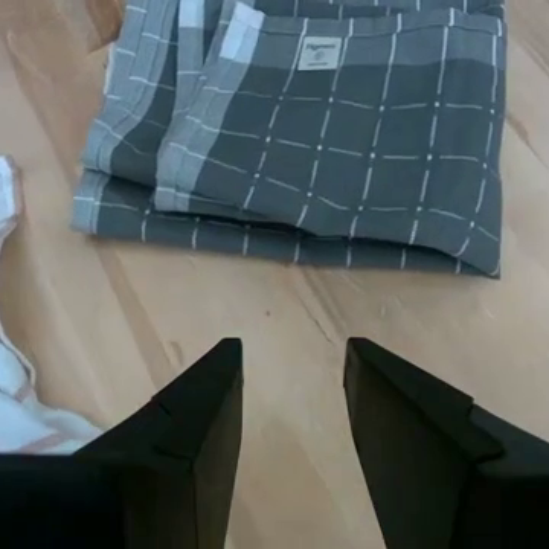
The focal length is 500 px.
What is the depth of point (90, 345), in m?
0.30
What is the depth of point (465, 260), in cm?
26.7
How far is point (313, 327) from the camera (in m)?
0.29
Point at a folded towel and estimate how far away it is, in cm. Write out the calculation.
Position in the image: (354, 138)
Edges: (91, 127), (501, 139)
Span in the image = √((501 - 91)² + (139 - 127)²) = 410 px
Actual span ≈ 23.8 cm
Distance = focal length × actual span / span in the image = 500 × 23.8 / 410 = 29.0 cm
